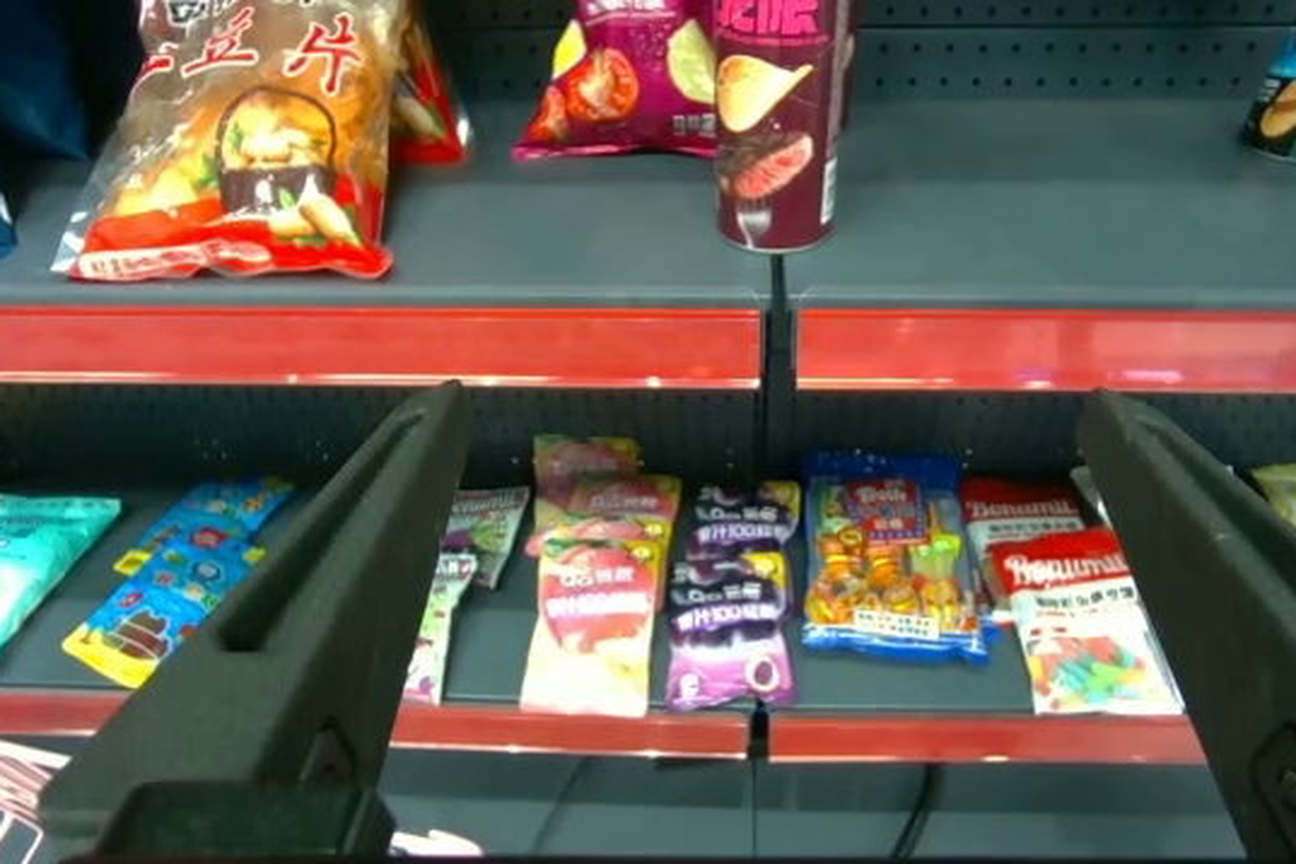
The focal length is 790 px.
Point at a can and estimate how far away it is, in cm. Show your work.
Position in the image: (773, 203)
Opposite edges: (717, 126), (841, 126)
Size in pixels = 841 - 717 = 124 px
Physical size ~ 6.4 cm
Distance = focal length * physical size / size in pixels = 790 * 6.4 / 124 = 40.8 cm
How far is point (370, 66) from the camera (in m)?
0.450
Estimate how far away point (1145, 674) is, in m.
0.690
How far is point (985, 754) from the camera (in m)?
0.691
